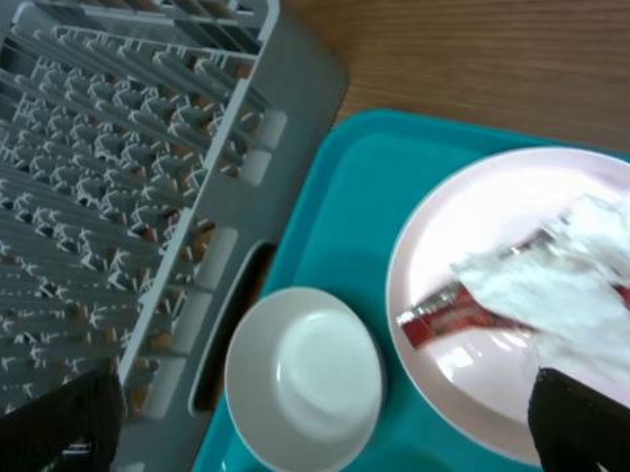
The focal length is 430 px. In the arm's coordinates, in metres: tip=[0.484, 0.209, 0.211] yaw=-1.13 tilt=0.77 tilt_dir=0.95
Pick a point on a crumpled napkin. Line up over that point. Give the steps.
Crumpled napkin: at (624, 283)
Where the gripper would land: (459, 353)
Error right in the picture ≈ 0.091 m
Error up in the picture ≈ 0.039 m
Picture right, in the arm's axes = (cos(yaw), sin(yaw)) = (cos(-1.13), sin(-1.13)) = (0.427, -0.904)
Picture up, in the arm's axes = (-sin(yaw), cos(yaw)) = (0.904, 0.427)
Move = error right × picture right + error up × picture up = 0.091 × (0.427, -0.904) + 0.039 × (0.904, 0.427) = (0.074, -0.066) m
Goal = tip + move = (0.484, 0.209) + (0.074, -0.066) = (0.558, 0.143) m
Distance to move = √(0.074² + (-0.066)²) = 0.099 m
Lined up already (within 0.02 m)? 0.099 ≥ 0.02, so no
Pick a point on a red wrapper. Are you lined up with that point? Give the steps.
Red wrapper: at (449, 315)
Where the gripper would land: (459, 353)
Error right in the picture ≈ 0.000 m
Error up in the picture ≈ 0.023 m
Picture right, in the arm's axes = (cos(yaw), sin(yaw)) = (cos(-1.13), sin(-1.13)) = (0.427, -0.904)
Picture up, in the arm's axes = (-sin(yaw), cos(yaw)) = (0.904, 0.427)
Move = error right × picture right + error up × picture up = 0.000 × (0.427, -0.904) + 0.023 × (0.904, 0.427) = (0.021, 0.010) m
Goal = tip + move = (0.484, 0.209) + (0.021, 0.010) = (0.505, 0.219) m
Distance to move = √(0.021² + 0.010²) = 0.023 m
Lined up (within 0.02 m)? 0.023 ≥ 0.02, so no
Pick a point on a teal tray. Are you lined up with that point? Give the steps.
Teal tray: at (348, 171)
Where the gripper would land: (459, 353)
Error right in the picture ≈ -0.080 m
Error up in the picture ≈ 0.142 m
Picture right, in the arm's axes = (cos(yaw), sin(yaw)) = (cos(-1.13), sin(-1.13)) = (0.427, -0.904)
Picture up, in the arm's axes = (-sin(yaw), cos(yaw)) = (0.904, 0.427)
Move = error right × picture right + error up × picture up = -0.080 × (0.427, -0.904) + 0.142 × (0.904, 0.427) = (0.094, 0.133) m
Goal = tip + move = (0.484, 0.209) + (0.094, 0.133) = (0.578, 0.342) m
Distance to move = √(0.094² + 0.133²) = 0.163 m
Lined up (within 0.02 m)? 0.163 ≥ 0.02, so no
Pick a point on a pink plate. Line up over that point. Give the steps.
Pink plate: at (460, 236)
Where the gripper would land: (459, 353)
Error right in the picture ≈ 0.005 m
Error up in the picture ≈ 0.077 m
Picture right, in the arm's axes = (cos(yaw), sin(yaw)) = (cos(-1.13), sin(-1.13)) = (0.427, -0.904)
Picture up, in the arm's axes = (-sin(yaw), cos(yaw)) = (0.904, 0.427)
Move = error right × picture right + error up × picture up = 0.005 × (0.427, -0.904) + 0.077 × (0.904, 0.427) = (0.072, 0.028) m
Goal = tip + move = (0.484, 0.209) + (0.072, 0.028) = (0.556, 0.237) m
Distance to move = √(0.072² + 0.028²) = 0.077 m
Lined up already (within 0.02 m)? 0.077 ≥ 0.02, so no
